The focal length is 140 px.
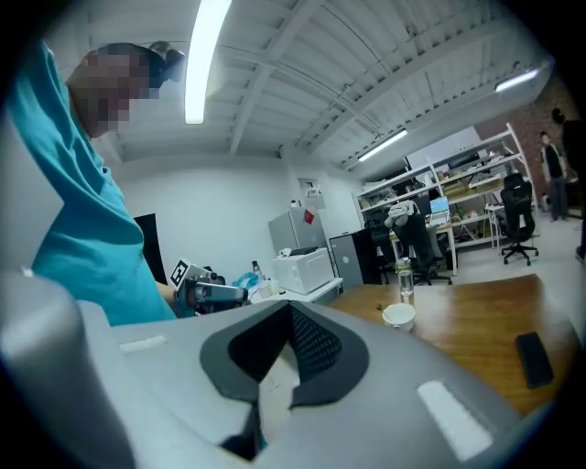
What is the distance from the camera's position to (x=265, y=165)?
3.041 m

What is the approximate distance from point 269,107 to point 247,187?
165.6 cm

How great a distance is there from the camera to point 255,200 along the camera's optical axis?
2745mm

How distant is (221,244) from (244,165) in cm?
178.2

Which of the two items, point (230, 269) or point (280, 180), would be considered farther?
point (280, 180)

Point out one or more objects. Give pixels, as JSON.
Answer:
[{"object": "container", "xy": [399, 315]}]

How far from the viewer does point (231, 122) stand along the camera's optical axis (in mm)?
2155

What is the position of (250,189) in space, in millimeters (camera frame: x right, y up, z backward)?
(-872, 871, -2748)

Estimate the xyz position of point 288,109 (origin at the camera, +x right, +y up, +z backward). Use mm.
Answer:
(-69, 2433, -2241)

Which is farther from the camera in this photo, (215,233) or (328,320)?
(215,233)

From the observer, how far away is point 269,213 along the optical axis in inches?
111.35

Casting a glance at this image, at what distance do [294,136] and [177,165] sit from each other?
2703 mm

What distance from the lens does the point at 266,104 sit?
2.040 metres

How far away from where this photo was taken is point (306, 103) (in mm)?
2175

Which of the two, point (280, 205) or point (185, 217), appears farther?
point (280, 205)

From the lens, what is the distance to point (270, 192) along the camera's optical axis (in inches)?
115.75

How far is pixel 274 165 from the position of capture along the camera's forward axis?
10.367 ft

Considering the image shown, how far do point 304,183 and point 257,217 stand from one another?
143.1 cm
